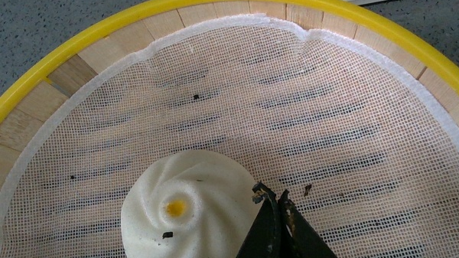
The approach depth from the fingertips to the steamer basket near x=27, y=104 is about 4.8 centimeters.
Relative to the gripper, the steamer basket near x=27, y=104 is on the left.
